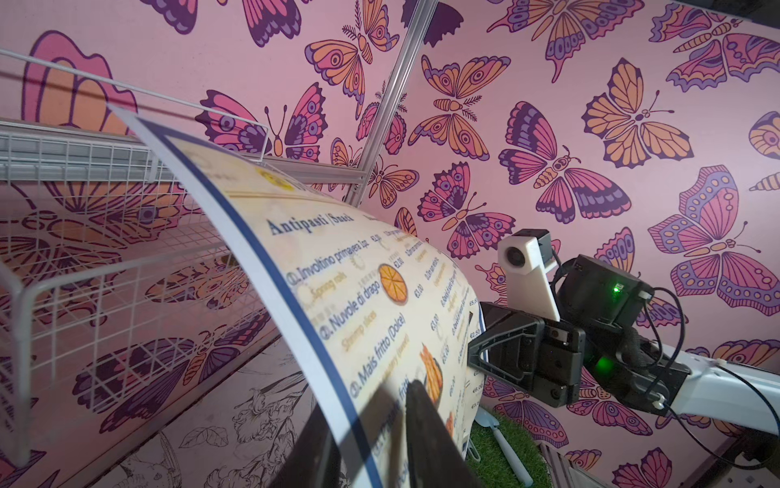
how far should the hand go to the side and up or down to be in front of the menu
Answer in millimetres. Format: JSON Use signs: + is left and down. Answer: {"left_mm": 2, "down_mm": -23}
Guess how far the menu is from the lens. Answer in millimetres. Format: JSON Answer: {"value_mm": 101}
